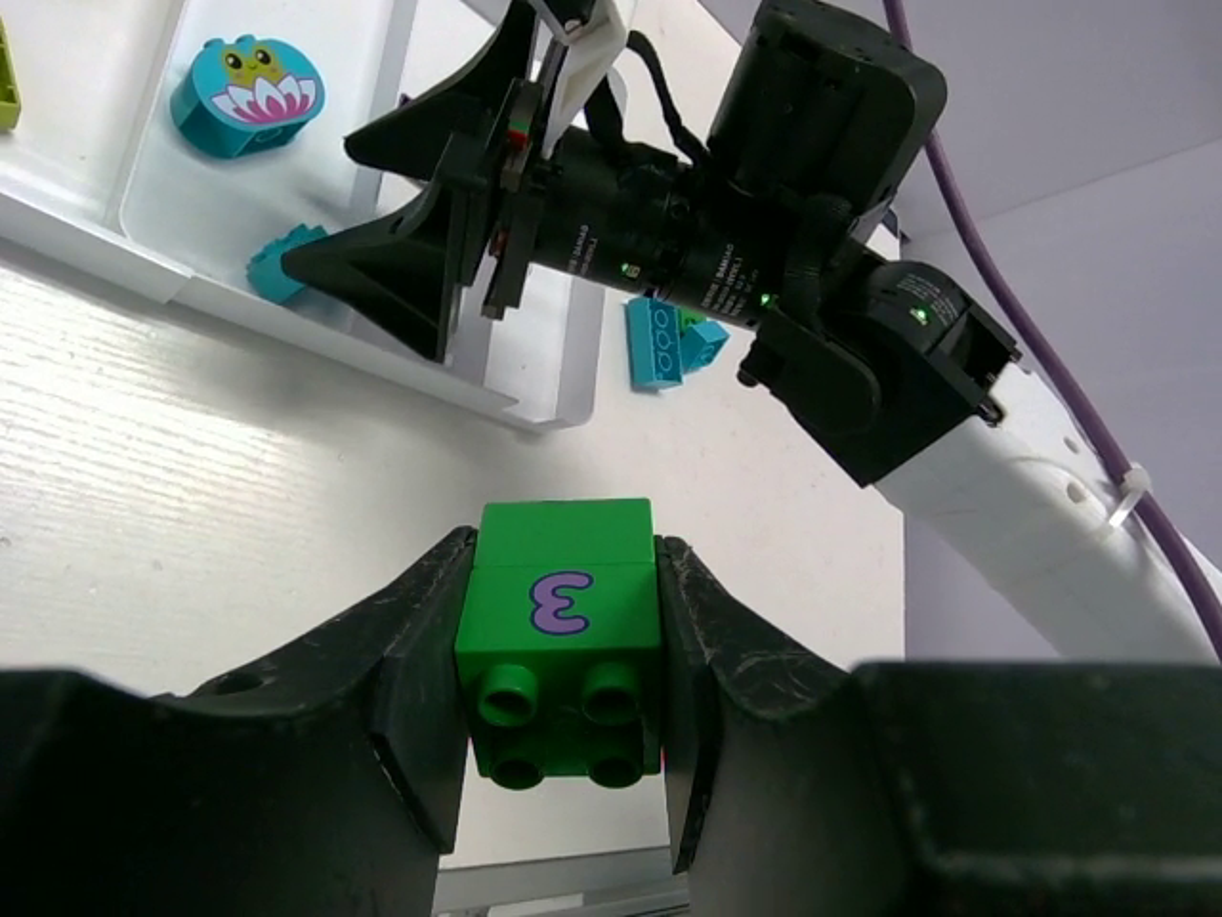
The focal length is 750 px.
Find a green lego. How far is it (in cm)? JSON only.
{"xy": [558, 648], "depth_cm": 11.2}
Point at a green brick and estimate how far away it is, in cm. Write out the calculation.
Position in the image: (558, 533)
Opposite edges: (477, 537), (651, 532)
Size in pixels = √((651 - 477)² + (537 - 532)²) = 174 px
True size ≈ 3.1 cm
Distance from the camera = focal length × true size / size in pixels = 750 × 3.1 / 174 = 13.4 cm
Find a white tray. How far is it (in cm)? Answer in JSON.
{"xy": [104, 190], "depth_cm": 32.2}
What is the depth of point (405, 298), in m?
0.309
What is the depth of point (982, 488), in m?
0.275
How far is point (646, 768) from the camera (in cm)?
12.3
